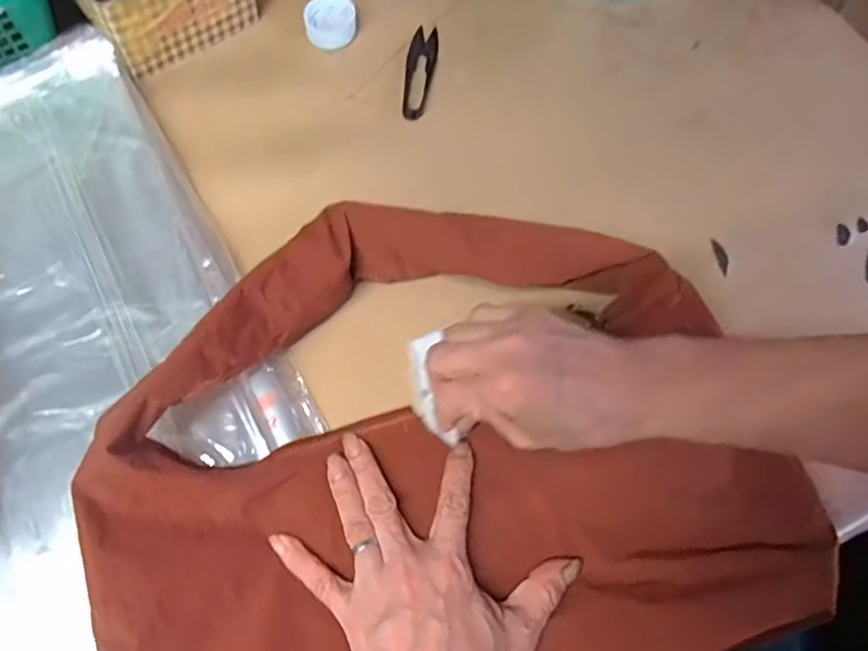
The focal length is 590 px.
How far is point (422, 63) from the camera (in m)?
0.468
